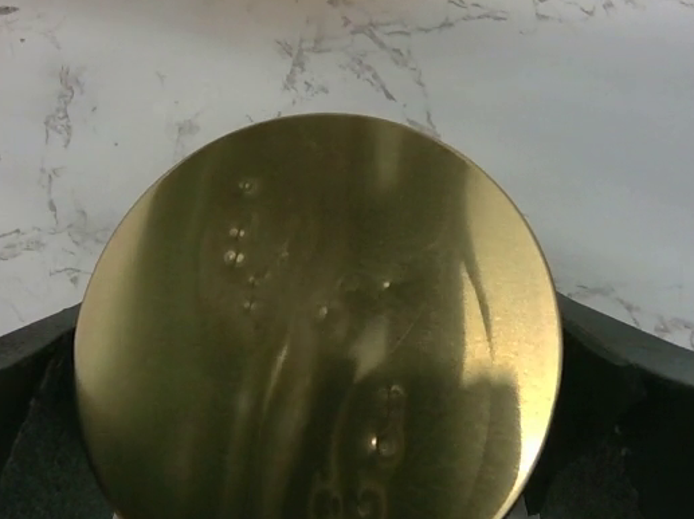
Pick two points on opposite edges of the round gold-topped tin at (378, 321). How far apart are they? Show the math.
Physical size ≈ 7.9 cm
Opposite edges: (78, 321), (559, 321)
Size in the image = 559 − 78 = 481 px
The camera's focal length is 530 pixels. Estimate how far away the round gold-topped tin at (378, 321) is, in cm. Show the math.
Distance from the camera = focal length × physical size / size in the image = 530 × 7.9 / 481 = 8.7 cm
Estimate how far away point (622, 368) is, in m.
0.079
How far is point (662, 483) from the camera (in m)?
0.070
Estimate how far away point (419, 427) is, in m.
0.077
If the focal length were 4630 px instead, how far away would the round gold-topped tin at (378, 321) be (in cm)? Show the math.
Distance from the camera = focal length × physical size / size in the image = 4630 × 7.9 / 481 = 76.0 cm
